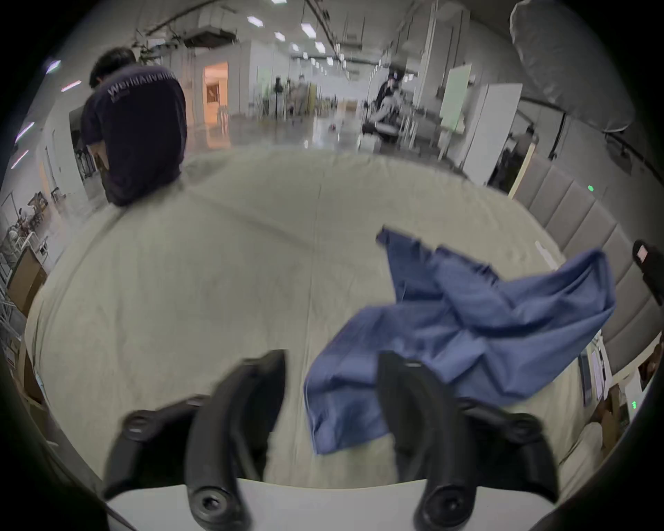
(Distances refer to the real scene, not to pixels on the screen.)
point (392, 331) → point (263, 166) length: 563 millimetres
which nearer point (214, 153) vs point (353, 145): point (214, 153)
range to point (322, 415): 152 millimetres
point (263, 166) or point (464, 262) in front: point (464, 262)
